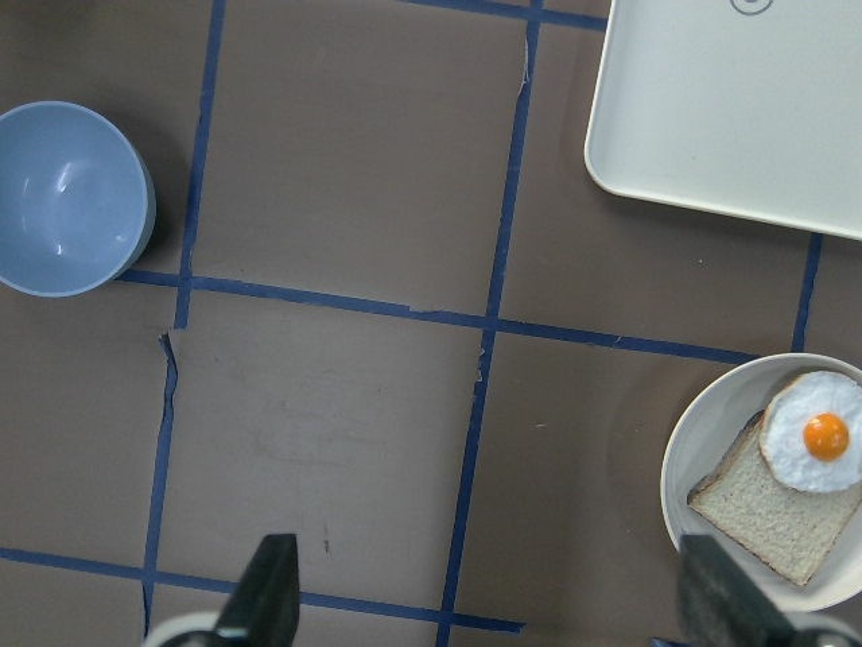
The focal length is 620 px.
Is the bread near (x=783, y=525) right of the gripper or left of it? right
how far till the fingertips are even with the plate near (x=719, y=411)
(Unit: cm) 32.2
Which way, and how far, should the hand shift sideways to be centered on the plate near (x=719, y=411)? (Unit: cm) Use signs: + is left. -20.6
